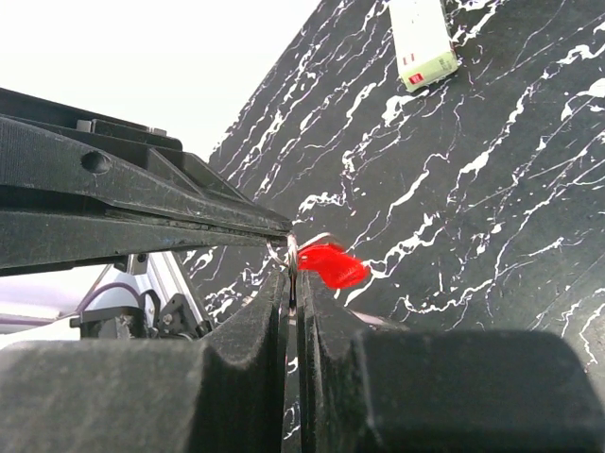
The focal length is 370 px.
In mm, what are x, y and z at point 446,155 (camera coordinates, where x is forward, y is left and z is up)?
(371, -143, 75)

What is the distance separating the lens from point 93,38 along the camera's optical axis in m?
0.488

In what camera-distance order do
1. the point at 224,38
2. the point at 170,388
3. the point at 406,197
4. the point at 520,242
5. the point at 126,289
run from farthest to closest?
the point at 126,289
the point at 224,38
the point at 406,197
the point at 520,242
the point at 170,388

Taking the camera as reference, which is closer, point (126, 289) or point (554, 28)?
point (554, 28)

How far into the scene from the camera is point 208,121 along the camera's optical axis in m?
0.633

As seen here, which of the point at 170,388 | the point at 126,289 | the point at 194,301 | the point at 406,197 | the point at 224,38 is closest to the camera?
the point at 170,388

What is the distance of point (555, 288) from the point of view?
28.2 cm

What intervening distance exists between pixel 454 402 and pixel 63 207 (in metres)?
0.152

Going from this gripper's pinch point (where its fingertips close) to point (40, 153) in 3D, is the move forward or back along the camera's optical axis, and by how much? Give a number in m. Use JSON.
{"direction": "back", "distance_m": 0.023}

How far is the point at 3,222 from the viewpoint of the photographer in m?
0.125

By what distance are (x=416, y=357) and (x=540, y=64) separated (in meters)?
0.411

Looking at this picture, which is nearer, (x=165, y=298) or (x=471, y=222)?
(x=471, y=222)

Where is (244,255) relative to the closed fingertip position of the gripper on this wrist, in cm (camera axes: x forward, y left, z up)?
(34.8, 7.0, -1.7)

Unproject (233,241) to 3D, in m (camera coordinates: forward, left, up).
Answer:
(0.155, 0.029, -0.005)

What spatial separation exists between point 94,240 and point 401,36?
39.3 cm

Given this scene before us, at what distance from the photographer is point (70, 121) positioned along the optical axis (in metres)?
0.167

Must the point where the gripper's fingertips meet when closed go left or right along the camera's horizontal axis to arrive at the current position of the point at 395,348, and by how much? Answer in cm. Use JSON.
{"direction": "right", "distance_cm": 1.7}

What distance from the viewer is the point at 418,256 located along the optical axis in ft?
1.163

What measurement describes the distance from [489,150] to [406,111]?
0.107 metres

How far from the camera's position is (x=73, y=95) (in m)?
0.518

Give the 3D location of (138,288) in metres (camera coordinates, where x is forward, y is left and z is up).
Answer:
(0.624, 0.278, -0.098)

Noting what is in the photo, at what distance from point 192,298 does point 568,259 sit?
0.445 m

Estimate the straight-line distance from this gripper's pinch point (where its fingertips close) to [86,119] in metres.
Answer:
0.114

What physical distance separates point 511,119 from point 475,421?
381mm

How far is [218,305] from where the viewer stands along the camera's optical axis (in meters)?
0.497

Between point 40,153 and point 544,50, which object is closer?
point 40,153

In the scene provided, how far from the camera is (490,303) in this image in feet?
1.002
